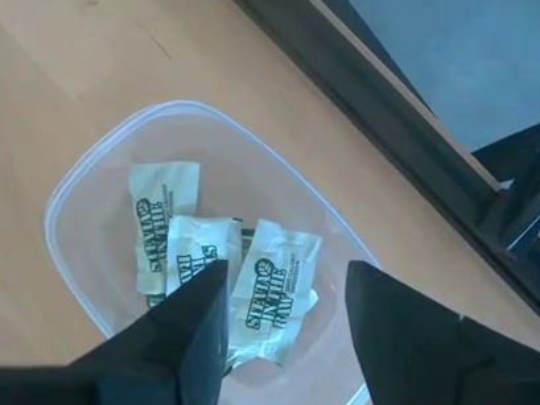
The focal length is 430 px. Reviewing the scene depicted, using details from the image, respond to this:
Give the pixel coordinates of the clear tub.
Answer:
(86, 187)

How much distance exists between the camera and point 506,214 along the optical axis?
0.211 metres

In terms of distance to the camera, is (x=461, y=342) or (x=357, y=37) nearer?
(x=461, y=342)

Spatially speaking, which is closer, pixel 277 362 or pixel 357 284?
pixel 357 284

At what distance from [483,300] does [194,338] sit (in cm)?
20.4

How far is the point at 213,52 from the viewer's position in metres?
0.224

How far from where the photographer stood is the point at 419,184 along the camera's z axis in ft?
0.750

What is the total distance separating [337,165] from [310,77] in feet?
0.160

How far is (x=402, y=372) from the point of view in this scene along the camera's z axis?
0.077m

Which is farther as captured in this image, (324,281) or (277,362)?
(324,281)

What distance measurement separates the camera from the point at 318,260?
220mm

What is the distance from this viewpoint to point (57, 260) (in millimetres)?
197

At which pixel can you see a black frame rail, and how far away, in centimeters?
[375,100], 21.6 centimeters

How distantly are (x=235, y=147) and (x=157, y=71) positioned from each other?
0.056 m

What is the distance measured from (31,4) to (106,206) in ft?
0.371

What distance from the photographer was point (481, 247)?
22.8 cm

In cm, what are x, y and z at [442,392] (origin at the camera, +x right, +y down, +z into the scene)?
(2.5, 2.8, 6.4)

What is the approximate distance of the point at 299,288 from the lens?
0.187 m

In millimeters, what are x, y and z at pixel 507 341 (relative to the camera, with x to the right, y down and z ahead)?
(36, 21, 67)
